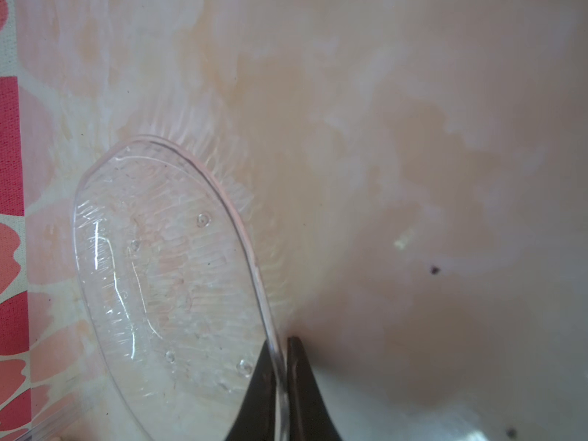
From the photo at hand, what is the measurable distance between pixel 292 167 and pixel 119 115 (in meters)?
0.118

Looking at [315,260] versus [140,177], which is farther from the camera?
[140,177]

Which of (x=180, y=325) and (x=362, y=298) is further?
(x=180, y=325)

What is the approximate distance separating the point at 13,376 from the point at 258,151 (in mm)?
798

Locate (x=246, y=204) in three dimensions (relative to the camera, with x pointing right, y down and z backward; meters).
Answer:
(-0.019, -0.006, -0.096)

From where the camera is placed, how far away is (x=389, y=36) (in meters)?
0.063

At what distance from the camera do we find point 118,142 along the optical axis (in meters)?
0.139

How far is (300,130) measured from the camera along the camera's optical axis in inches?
3.15

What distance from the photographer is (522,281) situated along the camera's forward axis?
59mm

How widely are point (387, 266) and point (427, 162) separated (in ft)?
0.094

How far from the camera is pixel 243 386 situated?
11.4 centimetres

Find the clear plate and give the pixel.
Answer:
[168,268]

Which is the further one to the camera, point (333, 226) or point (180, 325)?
point (180, 325)

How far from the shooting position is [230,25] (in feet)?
0.284

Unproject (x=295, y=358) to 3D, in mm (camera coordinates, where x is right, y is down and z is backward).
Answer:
(0, 42, -83)

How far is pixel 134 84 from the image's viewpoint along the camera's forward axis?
12.2 centimetres

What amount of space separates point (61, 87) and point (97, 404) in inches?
11.20

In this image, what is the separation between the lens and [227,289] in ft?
0.357
